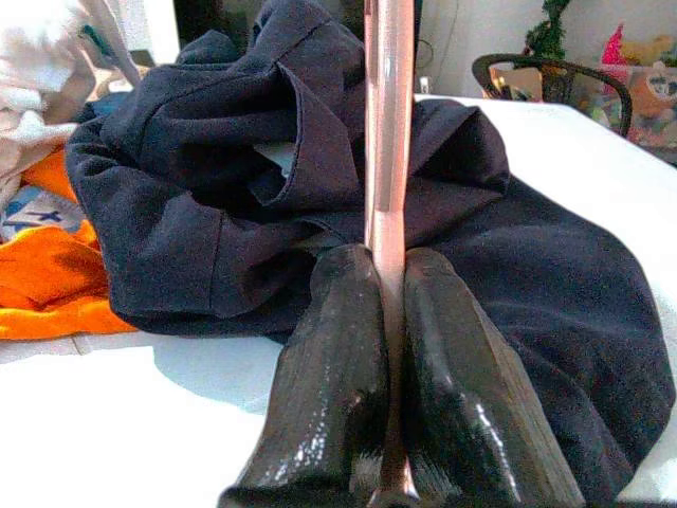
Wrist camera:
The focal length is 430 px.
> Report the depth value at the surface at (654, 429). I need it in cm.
14.5 centimeters.
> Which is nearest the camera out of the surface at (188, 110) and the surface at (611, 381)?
The surface at (611, 381).
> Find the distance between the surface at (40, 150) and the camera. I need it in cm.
23.7 centimeters.
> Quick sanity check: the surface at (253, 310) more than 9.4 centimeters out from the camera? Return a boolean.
True
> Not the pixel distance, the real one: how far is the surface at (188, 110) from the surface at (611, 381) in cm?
18.1 centimeters.
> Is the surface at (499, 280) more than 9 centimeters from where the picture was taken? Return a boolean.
True
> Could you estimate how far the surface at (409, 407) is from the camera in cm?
6.9 centimeters.
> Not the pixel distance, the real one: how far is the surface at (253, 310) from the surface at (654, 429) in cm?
14.8 centimeters.
